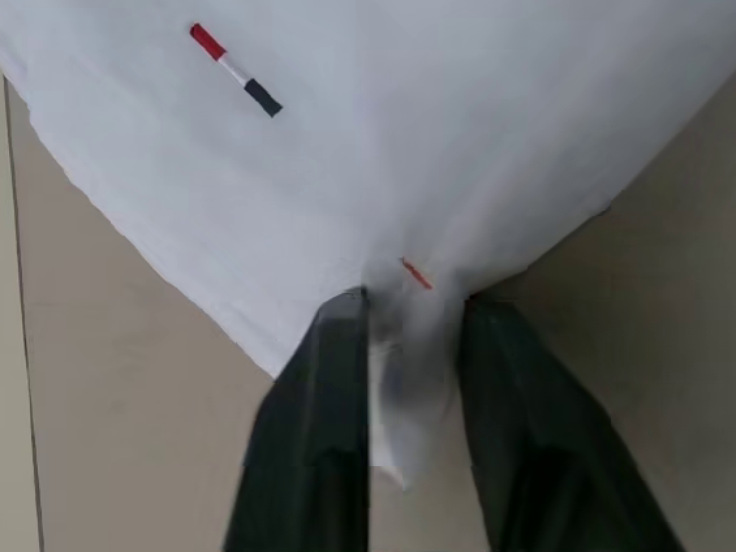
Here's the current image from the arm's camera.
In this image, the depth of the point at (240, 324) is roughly 12.4 centimeters.
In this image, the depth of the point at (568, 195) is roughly 8.6 centimeters.
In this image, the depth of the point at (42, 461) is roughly 17.7 centimeters.
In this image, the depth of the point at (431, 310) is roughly 8.9 centimeters.
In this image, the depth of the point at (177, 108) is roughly 12.0 centimeters.
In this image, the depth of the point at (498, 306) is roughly 8.1 centimeters.
